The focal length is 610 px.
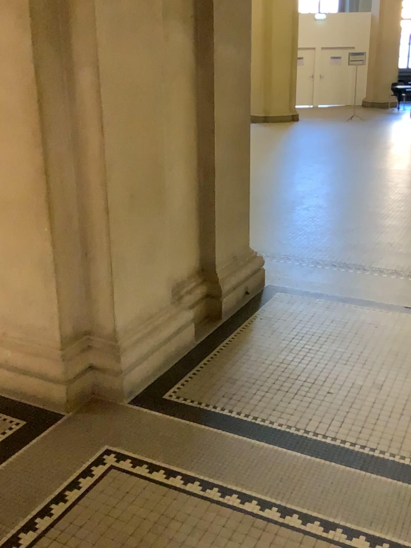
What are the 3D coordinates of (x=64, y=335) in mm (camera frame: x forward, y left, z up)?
(2837, 653, -286)

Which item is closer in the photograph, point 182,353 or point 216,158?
point 182,353

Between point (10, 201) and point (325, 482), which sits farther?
point (10, 201)

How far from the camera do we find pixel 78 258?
9.33ft

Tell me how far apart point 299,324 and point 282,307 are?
28 cm

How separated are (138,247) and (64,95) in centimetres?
83

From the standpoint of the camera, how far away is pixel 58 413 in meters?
2.82

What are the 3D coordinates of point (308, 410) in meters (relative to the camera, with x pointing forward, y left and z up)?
(2.80, -0.47, -0.62)

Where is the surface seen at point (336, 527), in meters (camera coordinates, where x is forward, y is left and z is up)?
(2.12, -0.45, -0.87)

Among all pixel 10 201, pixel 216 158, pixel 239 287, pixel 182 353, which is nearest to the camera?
pixel 10 201

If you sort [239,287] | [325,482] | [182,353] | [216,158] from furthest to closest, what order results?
[239,287]
[216,158]
[182,353]
[325,482]

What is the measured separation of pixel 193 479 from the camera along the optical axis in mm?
2361

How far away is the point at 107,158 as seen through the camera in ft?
8.92

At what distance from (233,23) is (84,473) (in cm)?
255

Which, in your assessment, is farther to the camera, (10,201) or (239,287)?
(239,287)

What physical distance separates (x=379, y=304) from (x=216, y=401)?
5.22 feet

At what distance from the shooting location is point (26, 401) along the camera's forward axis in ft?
9.57

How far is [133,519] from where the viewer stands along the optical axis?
2.17 metres

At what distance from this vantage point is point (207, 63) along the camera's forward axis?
3.49 m

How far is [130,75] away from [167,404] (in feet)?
5.03

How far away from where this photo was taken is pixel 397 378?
10.0ft

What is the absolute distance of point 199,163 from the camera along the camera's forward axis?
3.65 metres

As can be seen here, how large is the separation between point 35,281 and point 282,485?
1.42m
